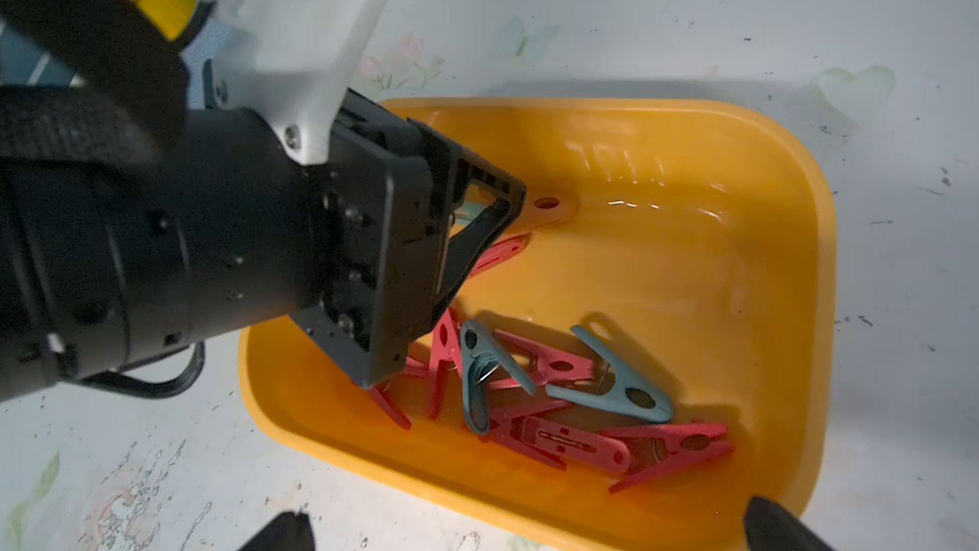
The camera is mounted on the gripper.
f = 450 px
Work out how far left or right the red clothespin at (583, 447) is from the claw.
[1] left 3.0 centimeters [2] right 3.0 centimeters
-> 2
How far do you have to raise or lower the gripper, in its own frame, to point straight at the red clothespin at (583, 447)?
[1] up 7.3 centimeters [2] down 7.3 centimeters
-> 2
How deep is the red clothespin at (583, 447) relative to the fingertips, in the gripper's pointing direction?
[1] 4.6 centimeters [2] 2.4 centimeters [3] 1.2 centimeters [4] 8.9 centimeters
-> 4
